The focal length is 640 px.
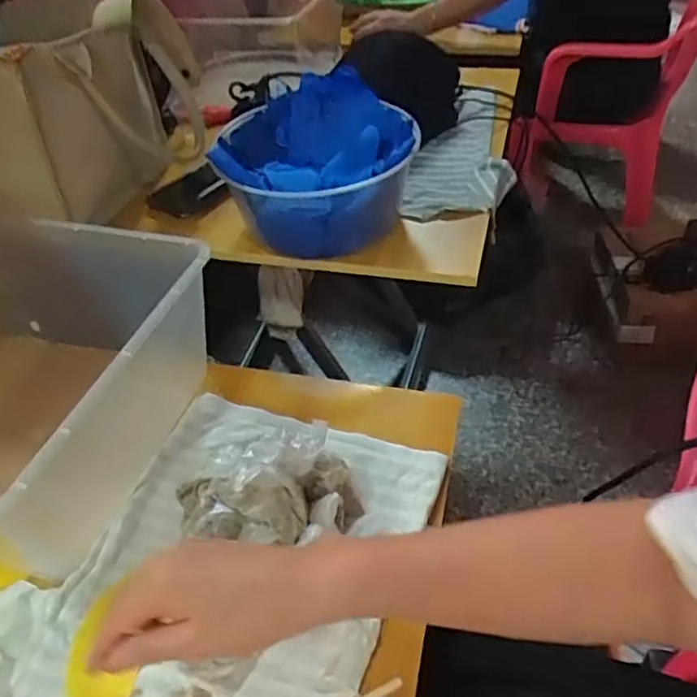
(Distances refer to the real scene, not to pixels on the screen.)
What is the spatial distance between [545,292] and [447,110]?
1.687ft

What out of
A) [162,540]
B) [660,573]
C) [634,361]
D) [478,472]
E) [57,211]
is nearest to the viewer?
[660,573]

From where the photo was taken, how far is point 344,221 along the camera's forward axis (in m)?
0.67

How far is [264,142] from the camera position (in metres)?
0.76

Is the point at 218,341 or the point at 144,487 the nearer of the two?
the point at 144,487

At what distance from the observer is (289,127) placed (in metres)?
0.77

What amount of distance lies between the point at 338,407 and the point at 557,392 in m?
0.75

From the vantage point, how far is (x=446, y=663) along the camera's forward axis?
467 mm

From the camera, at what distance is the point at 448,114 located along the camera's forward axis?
95.5 centimetres

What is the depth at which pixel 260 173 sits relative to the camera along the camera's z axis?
28.84 inches

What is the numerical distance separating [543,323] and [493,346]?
11.4 centimetres

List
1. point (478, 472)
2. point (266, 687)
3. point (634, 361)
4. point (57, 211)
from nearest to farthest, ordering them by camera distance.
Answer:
point (266, 687), point (57, 211), point (478, 472), point (634, 361)

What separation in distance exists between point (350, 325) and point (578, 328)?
48.9 centimetres

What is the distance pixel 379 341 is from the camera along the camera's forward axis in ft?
4.69

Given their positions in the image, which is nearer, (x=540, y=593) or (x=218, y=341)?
(x=540, y=593)

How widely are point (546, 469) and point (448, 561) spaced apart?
0.85 metres

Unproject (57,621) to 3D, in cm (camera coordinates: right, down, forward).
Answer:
(-21.4, 20.1, 46.8)

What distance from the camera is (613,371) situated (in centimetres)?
125.8

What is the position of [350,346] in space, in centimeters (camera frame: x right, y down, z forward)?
(0.4, -0.4, 138.6)

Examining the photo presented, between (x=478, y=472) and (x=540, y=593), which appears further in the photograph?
(x=478, y=472)

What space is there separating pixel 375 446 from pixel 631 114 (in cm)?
136.5

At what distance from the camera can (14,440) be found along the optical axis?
0.62m

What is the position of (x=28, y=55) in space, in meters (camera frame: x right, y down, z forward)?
(-0.323, -0.295, 0.640)
